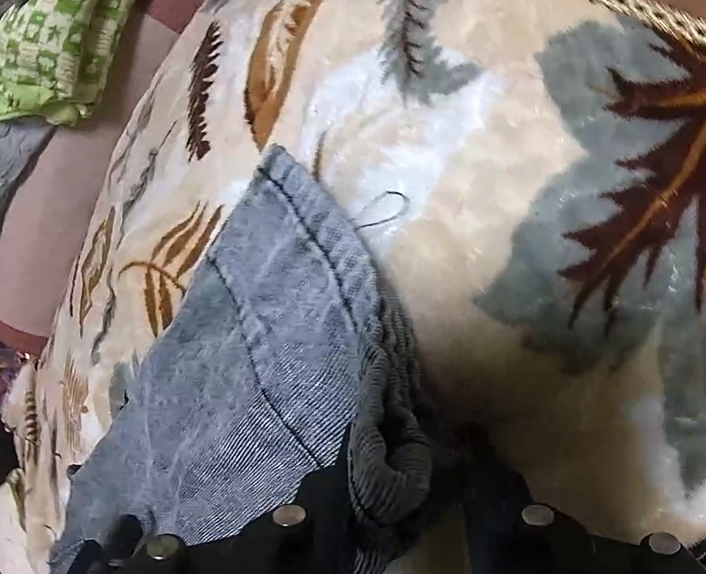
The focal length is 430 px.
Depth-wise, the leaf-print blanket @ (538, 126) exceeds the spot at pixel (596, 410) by 2.5 cm.
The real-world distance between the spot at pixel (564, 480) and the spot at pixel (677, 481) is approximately 3.3 cm.
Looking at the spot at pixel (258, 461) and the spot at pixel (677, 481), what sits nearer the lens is the spot at pixel (677, 481).
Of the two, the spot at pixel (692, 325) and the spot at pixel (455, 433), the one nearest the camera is the spot at pixel (692, 325).
